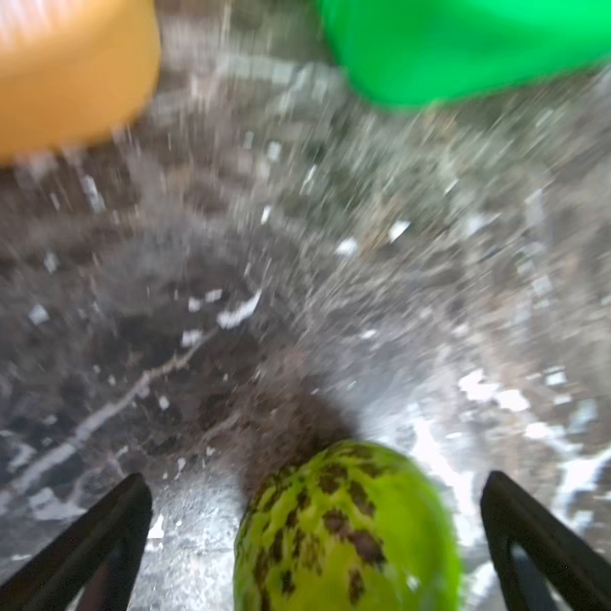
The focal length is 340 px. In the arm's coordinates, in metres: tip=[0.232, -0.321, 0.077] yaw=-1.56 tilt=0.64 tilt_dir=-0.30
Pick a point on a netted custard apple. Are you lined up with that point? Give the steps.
Netted custard apple: pixel (346, 533)
Going straight down, the gripper lands at: (284, 437)
Offset right in the image ≈ 0.009 m
Offset up in the image ≈ -0.010 m
Image right, in the arm's axes = (cos(yaw), sin(yaw)) = (cos(-1.56), sin(-1.56)) = (0.011, -1.000)
Image up, in the arm's axes = (-sin(yaw), cos(yaw)) = (1.000, 0.011)
Move = offset right · image right + offset up · image up = 0.009 · (0.011, -1.000) + (-0.010) · (1.000, 0.011) = (-0.010, -0.009) m
New position = tip + move = (0.232, -0.321) + (-0.010, -0.009) = (0.222, -0.330) m
Length of the move = √((-0.010)² + (-0.009)²) = 0.013 m
Lined up (within 0.02 m)? 0.013 < 0.02, so yes
